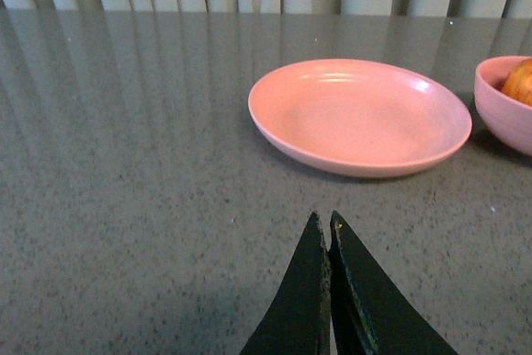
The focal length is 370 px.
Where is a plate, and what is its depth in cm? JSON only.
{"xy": [355, 118], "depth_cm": 35.0}
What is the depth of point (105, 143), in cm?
31.6
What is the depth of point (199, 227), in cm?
23.6
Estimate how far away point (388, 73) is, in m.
0.395
